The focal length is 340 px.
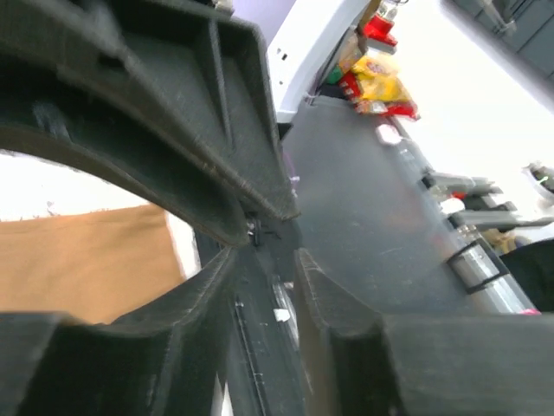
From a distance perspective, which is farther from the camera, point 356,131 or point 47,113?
point 356,131

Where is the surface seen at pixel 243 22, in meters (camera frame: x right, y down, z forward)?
(-0.014, -0.074, 0.132)

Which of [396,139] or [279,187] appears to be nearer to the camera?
[279,187]

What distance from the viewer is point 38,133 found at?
0.119 m

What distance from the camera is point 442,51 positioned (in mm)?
2110

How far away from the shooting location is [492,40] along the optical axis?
208.5cm

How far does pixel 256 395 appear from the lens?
0.351 metres

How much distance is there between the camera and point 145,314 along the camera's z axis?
78 millimetres

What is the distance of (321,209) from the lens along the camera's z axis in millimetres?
571

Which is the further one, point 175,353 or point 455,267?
point 455,267

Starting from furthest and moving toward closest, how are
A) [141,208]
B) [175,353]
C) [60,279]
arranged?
1. [141,208]
2. [60,279]
3. [175,353]

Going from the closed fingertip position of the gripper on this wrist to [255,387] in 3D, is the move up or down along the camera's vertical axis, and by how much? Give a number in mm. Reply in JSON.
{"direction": "down", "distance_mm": 166}

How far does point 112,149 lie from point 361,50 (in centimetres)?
80.2

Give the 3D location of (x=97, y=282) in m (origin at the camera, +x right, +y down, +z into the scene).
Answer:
(-0.190, 0.073, 0.352)

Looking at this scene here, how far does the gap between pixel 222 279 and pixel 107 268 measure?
30.8cm

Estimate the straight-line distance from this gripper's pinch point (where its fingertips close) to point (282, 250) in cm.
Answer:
33.5

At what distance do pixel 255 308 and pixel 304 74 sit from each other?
10.96 inches

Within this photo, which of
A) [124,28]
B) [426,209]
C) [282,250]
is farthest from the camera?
[426,209]

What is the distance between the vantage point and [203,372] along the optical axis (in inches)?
3.32

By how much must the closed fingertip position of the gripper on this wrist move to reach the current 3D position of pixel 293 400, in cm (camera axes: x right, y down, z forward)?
(2.2, 18.4, 21.2)

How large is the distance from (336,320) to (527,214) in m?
1.007

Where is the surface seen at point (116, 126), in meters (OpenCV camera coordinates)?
(-0.067, -0.035, 0.138)

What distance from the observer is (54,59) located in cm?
9.5

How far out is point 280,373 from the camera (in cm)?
37.3

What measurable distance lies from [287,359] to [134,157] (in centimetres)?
32.2

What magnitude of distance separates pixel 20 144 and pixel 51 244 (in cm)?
27.7

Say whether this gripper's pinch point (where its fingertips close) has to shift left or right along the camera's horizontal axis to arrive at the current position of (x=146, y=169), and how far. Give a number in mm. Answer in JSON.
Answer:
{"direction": "left", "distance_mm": 48}
